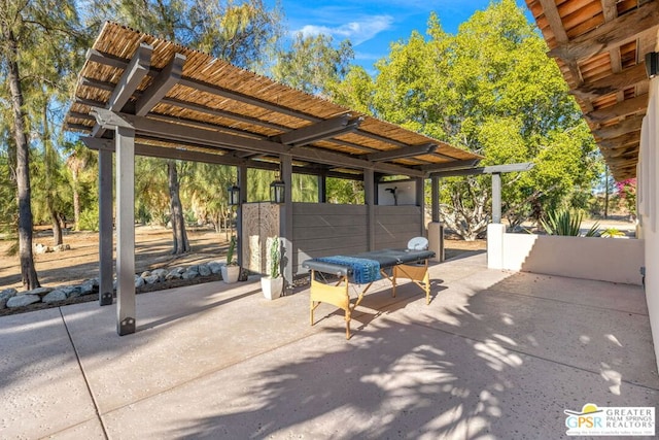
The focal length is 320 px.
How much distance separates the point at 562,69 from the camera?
2.58 meters

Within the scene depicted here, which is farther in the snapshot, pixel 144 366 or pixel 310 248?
pixel 310 248

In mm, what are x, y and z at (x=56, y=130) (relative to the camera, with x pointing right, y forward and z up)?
(-5759, 6680, 1887)

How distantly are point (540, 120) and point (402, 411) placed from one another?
40.2ft

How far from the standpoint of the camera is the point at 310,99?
3.80 meters

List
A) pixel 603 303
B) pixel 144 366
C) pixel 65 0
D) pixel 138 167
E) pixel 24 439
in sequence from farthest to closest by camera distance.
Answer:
pixel 138 167 > pixel 65 0 > pixel 603 303 > pixel 144 366 > pixel 24 439

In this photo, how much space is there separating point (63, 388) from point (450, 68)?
12996 mm

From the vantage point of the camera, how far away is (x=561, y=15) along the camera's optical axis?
6.80 ft

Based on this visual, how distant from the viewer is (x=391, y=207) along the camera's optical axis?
8.09 metres

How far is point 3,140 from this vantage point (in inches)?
255

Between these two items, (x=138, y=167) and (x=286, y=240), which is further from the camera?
(x=138, y=167)

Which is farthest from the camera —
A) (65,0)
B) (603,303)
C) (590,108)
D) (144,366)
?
(65,0)

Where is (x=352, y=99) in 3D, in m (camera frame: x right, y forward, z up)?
(0.94, 12.87, 4.89)

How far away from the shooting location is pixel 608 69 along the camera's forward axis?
2.82 m

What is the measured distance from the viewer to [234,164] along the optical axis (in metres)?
6.18

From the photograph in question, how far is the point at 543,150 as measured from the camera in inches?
399

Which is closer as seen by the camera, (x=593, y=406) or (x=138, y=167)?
(x=593, y=406)

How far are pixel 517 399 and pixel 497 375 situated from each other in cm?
32

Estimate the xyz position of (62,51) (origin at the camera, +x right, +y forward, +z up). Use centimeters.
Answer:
(-517, 613, 327)

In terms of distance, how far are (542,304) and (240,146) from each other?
16.2 feet

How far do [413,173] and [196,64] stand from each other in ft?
21.0

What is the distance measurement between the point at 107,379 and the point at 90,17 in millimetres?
6874

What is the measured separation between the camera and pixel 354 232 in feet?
23.0
